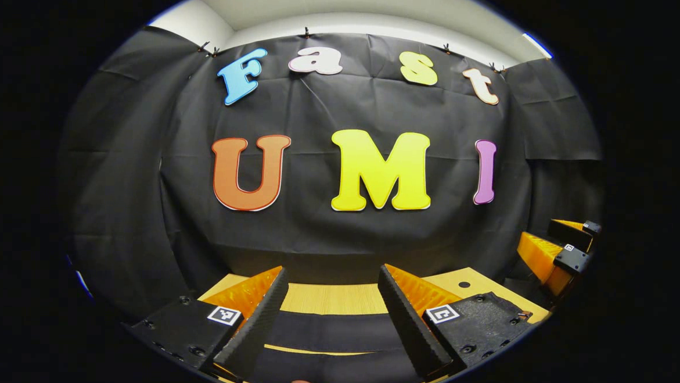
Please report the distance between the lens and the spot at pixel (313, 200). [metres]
It's 0.591 m away.

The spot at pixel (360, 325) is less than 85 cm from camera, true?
yes

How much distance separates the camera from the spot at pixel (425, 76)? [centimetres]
About 60.9 cm from the camera.

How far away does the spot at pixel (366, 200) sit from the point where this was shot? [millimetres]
598 mm from the camera.

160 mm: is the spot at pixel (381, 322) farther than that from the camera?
yes

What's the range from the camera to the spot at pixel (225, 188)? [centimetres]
Its depth is about 58.0 cm.

